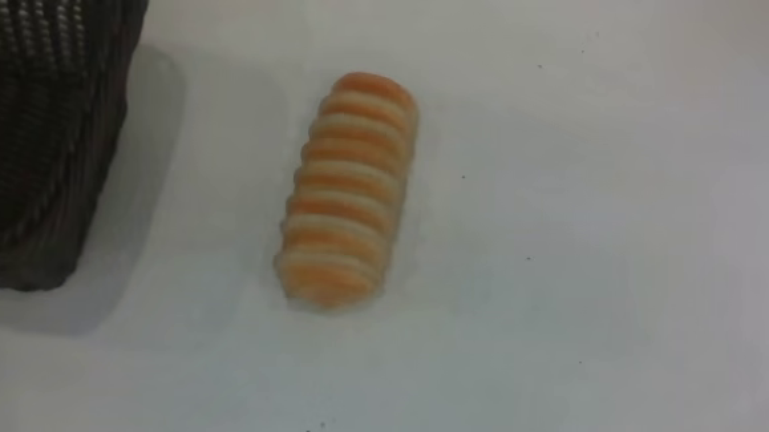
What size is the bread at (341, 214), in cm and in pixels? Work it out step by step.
True span ≈ 13.8 cm
Opposite edges: (320, 306), (375, 76)
Span in the image = √((375 - 320)² + (306 - 76)²) = 236 px
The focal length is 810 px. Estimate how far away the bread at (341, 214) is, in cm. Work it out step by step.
Depth = focal length × true span / span in the image = 810 × 13.8 / 236 = 47.4 cm
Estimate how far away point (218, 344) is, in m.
0.455
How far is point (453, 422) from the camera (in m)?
0.442
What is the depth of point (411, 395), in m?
0.447
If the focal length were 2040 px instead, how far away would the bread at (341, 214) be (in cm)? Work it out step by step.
Depth = focal length × true span / span in the image = 2040 × 13.8 / 236 = 119.3 cm
